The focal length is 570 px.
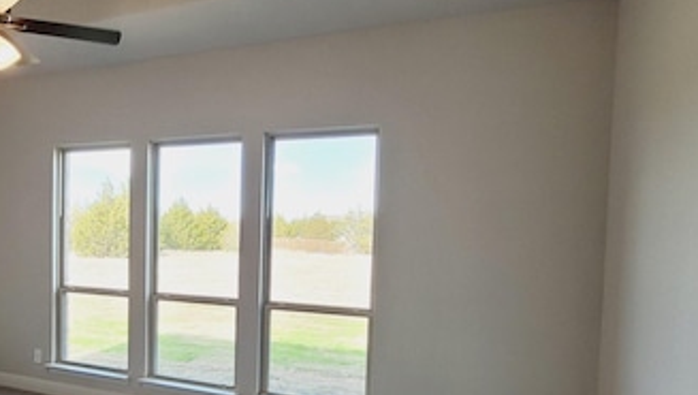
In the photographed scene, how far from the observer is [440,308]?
372 cm

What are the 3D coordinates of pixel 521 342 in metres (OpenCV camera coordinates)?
(0.99, 0.88, 3.59)

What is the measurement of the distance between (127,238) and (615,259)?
3390mm

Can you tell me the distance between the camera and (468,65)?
3793 millimetres

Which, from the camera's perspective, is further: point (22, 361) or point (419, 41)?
point (22, 361)

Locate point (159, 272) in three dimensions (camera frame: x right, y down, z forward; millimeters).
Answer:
(-1549, 603, 4416)

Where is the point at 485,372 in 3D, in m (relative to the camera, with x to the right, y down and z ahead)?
(0.80, 1.08, 3.62)

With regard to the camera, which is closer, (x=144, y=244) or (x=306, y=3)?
(x=306, y=3)

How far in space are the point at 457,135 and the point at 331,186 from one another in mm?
869

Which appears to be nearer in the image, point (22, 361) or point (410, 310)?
point (410, 310)

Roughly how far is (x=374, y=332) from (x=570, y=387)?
1.15m

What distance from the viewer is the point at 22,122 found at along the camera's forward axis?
4733 mm

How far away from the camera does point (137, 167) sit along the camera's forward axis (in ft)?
14.4

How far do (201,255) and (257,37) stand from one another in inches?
64.5

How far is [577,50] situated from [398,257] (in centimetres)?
151

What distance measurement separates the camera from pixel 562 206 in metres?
3.59

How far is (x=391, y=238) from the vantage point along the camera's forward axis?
12.6ft

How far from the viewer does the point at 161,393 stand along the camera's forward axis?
13.8 feet

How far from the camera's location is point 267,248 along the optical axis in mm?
4138

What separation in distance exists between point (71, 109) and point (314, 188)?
7.42ft

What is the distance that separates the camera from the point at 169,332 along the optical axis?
436 cm
